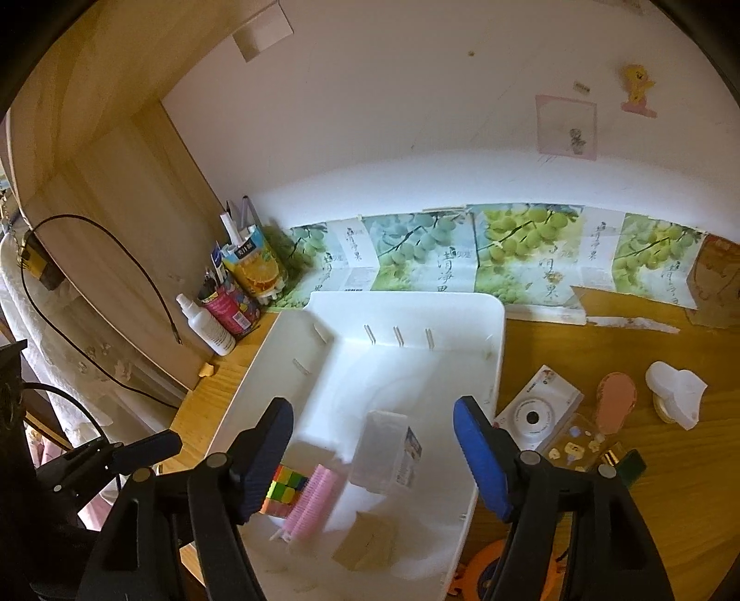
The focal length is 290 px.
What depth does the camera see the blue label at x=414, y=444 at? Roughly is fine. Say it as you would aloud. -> twenty-two centimetres
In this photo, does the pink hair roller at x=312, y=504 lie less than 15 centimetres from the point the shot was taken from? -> no
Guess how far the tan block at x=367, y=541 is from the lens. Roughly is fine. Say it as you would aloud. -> twenty centimetres
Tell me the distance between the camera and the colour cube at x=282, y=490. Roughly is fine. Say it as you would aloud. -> twenty-three centimetres
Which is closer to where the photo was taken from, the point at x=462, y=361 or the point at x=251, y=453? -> the point at x=251, y=453
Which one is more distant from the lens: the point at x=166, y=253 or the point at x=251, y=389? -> the point at x=166, y=253
